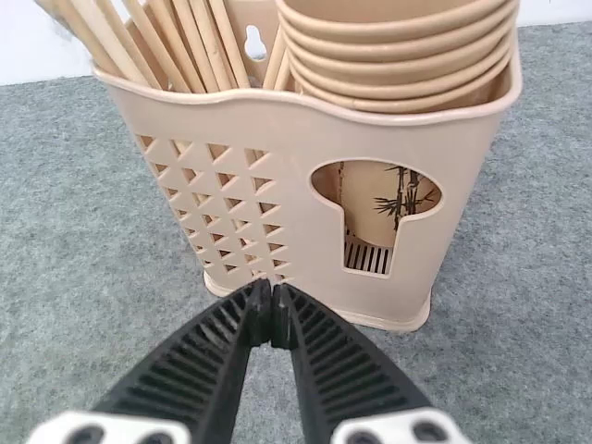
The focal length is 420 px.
Query: Need depth of the point at column 388, row 226 from the camera.
Result: About 0.174 meters
Query: Tell me how far into the scene the point at column 568, row 422 sits, measured from the camera.
Result: About 0.196 meters
Query: When you look at this photo, can you tell me which of the two, the point at column 85, row 325 or the point at column 222, row 404, is positioned farther away from the camera that took it?
Result: The point at column 85, row 325
Query: What is the distance between the camera and the point at column 512, row 371?
Result: About 0.212 meters
Query: If you measured from the camera, would the point at column 216, row 130 or the point at column 145, row 325 be closer?
Result: The point at column 216, row 130
Query: How far is the point at column 85, row 325 away from the point at column 222, row 404?
Result: About 0.213 meters
